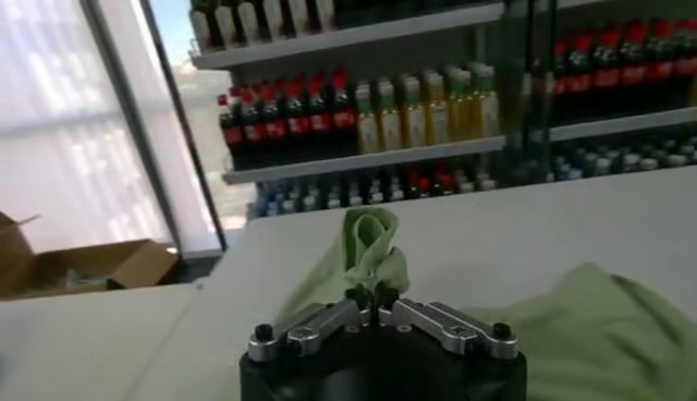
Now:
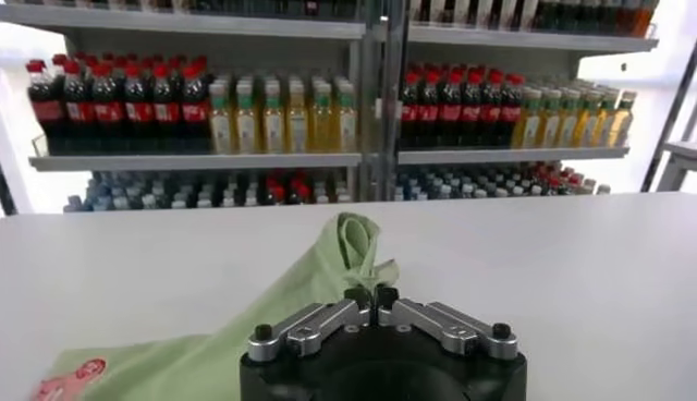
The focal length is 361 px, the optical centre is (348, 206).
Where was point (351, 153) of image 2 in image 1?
[494, 137]
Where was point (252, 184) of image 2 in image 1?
[394, 179]
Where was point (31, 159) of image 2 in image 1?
[222, 176]
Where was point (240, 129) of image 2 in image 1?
[385, 127]
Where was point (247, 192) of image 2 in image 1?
[392, 186]
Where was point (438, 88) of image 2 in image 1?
[589, 53]
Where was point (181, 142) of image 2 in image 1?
[334, 146]
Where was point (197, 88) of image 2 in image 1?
[346, 96]
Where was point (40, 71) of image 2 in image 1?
[226, 103]
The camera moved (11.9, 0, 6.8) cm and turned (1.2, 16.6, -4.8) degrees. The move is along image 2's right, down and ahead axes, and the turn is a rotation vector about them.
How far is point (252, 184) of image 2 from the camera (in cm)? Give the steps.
Same point in image 1: (394, 179)
Lens distortion: small
With the camera's turn undone = (394, 179) rotated by (-1.2, -16.6, 4.8) degrees = (291, 186)
Parallax in x = 291 - 252 = 39 px
Pixels from centre = 291 - 348 = -57 px
Depth = (focal length * move right - pixels from centre * move ahead) / parallax = (361 * 11.9 - (-57) * 6.8) / 39 = (4295.9 - (-387.6)) / 39 = 4683.5 / 39 = 120.1 cm
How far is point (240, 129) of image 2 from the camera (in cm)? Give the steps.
Same point in image 1: (385, 127)
Lens distortion: small
With the camera's turn undone = (385, 127) rotated by (-1.2, -16.6, 4.8) degrees = (286, 133)
Parallax in x = 286 - 240 = 46 px
Pixels from centre = 286 - 348 = -62 px
Depth = (focal length * move right - pixels from centre * move ahead) / parallax = (361 * 11.9 - (-62) * 6.8) / 46 = (4295.9 - (-421.6)) / 46 = 4717.5 / 46 = 102.6 cm
